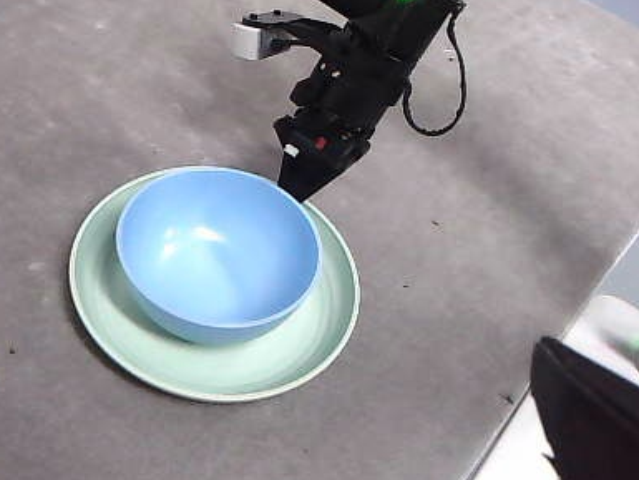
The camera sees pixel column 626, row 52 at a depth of 91.4 centimeters.
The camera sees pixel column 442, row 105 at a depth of 75.5 centimeters.
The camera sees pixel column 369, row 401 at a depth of 50.7 centimeters.
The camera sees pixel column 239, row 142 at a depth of 64.8 centimeters.
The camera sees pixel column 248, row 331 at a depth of 47.5 centimeters.
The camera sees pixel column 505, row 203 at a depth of 67.6 centimeters.
